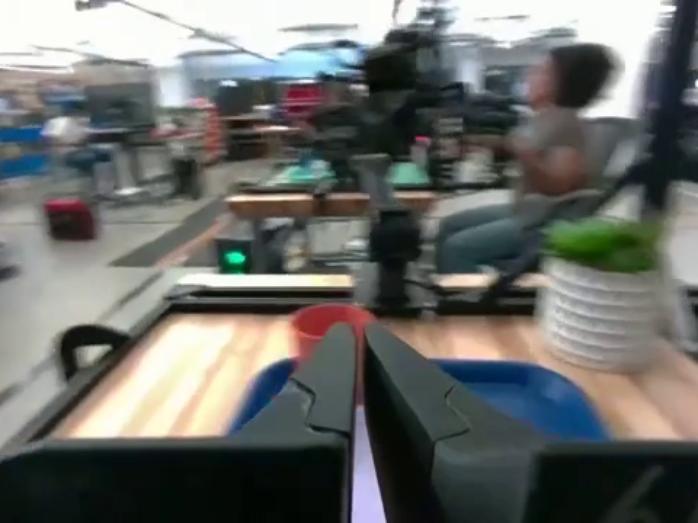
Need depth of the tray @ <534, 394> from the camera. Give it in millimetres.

512 mm.

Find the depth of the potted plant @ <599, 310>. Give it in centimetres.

52.3 cm.

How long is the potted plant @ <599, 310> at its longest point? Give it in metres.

0.175 m.

